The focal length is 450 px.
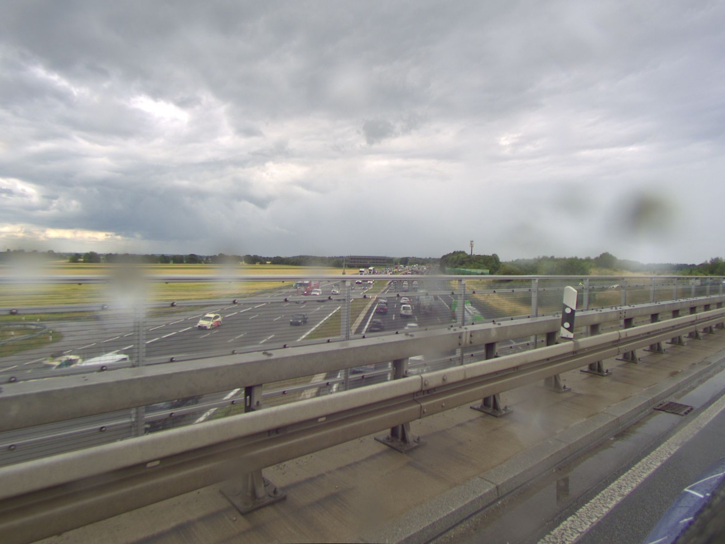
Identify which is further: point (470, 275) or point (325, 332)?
point (325, 332)

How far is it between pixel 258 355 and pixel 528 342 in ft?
112

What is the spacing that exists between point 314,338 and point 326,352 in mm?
8181

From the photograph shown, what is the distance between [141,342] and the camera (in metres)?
45.4

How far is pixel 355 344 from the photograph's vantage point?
155ft

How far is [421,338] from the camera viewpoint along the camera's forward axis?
5481 centimetres

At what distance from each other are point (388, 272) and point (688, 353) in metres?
6.12

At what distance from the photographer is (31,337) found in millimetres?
45519

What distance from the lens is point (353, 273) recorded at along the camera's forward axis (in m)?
4.48

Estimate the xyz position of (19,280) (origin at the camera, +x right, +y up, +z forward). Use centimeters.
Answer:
(-209, -5, 263)

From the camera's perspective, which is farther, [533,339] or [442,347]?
[442,347]

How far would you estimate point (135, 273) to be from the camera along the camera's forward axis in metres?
3.09

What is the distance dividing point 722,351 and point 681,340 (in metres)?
0.84

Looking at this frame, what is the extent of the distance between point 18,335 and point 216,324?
21313 mm

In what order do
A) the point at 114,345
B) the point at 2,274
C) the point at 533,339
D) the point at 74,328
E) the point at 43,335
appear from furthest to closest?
the point at 43,335 > the point at 114,345 > the point at 533,339 > the point at 74,328 > the point at 2,274

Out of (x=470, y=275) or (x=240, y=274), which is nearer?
(x=240, y=274)

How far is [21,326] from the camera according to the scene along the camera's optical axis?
5178 centimetres

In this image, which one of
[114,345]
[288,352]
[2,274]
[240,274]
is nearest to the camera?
[2,274]

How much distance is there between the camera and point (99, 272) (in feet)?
9.74

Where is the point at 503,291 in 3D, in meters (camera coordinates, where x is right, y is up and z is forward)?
(1.99, -0.26, 6.50)

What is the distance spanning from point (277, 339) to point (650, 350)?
4617 cm

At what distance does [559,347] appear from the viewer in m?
7.75

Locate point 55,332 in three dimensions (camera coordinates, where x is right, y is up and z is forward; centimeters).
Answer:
(-3473, -661, 4899)
